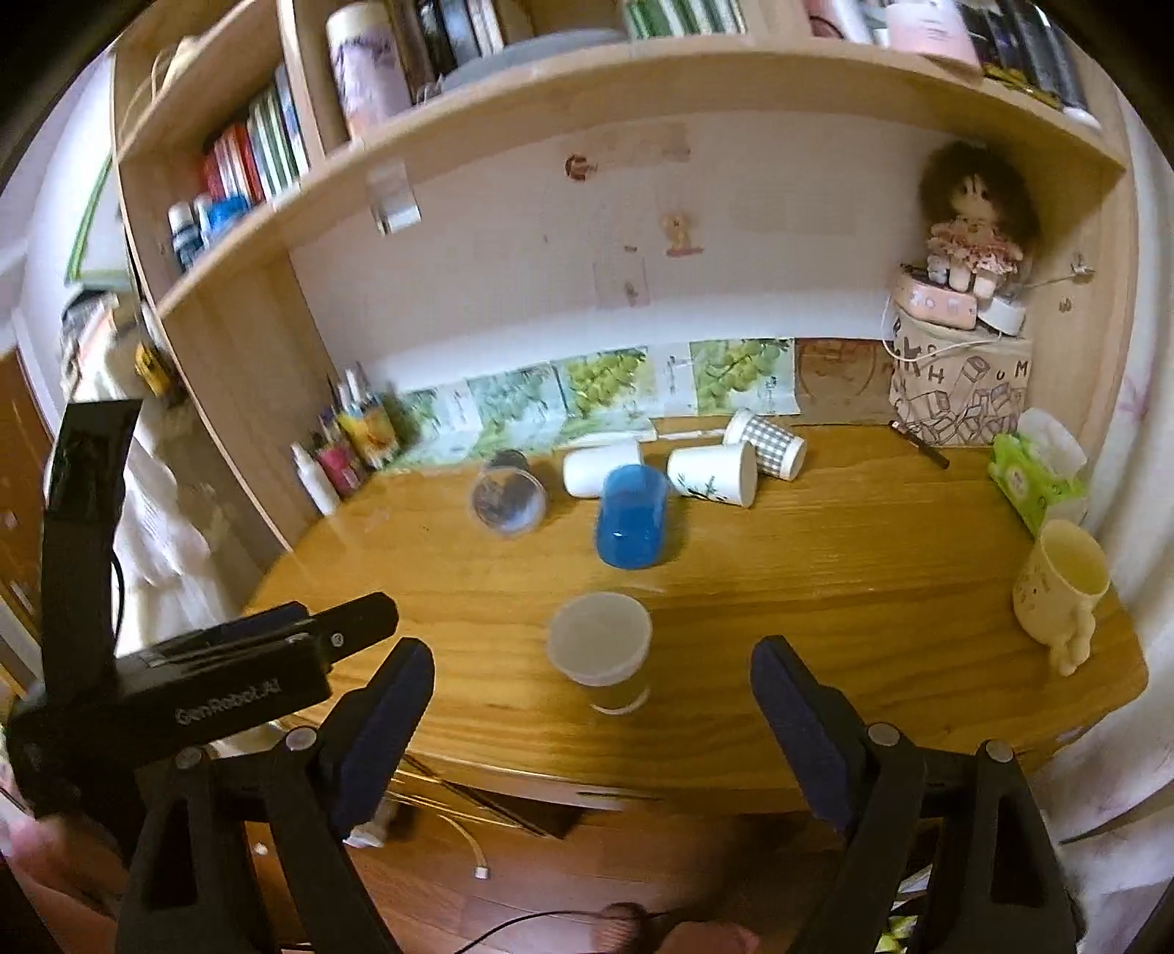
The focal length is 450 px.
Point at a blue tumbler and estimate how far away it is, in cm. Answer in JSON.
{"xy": [629, 531], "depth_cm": 41.6}
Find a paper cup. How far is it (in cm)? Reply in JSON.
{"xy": [601, 634], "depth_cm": 29.9}
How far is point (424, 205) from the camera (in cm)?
50.8
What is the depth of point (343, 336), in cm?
66.9
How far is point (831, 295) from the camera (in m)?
0.51
